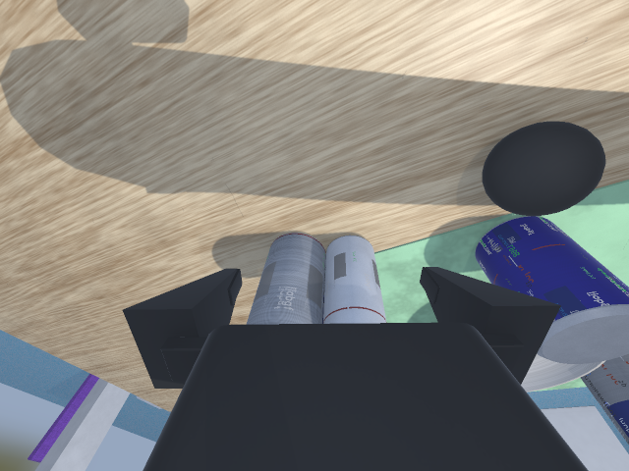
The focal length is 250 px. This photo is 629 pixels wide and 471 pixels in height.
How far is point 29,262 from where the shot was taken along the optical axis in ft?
1.119

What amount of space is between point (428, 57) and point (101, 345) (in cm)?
66.5

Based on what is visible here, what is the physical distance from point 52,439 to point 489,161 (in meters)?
2.976

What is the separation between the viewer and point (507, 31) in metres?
0.164

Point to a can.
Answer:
(352, 283)

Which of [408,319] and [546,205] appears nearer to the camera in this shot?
[546,205]

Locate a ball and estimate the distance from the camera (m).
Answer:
(543,168), 0.158 m

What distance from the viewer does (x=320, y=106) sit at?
0.651 feet

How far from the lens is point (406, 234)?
26.9 centimetres

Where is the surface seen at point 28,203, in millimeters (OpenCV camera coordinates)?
(-316, -35, 278)

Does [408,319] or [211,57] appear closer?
[211,57]

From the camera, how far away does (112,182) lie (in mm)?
254

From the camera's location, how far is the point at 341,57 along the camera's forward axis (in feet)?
0.584

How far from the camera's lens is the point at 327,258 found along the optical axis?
0.864ft

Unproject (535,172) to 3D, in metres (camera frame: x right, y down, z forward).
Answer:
(0.141, -0.041, 0.161)

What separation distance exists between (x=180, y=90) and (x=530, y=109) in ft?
0.885

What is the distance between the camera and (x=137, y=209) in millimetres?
273

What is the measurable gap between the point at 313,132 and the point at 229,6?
96 millimetres

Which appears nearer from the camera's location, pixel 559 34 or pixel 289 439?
pixel 289 439
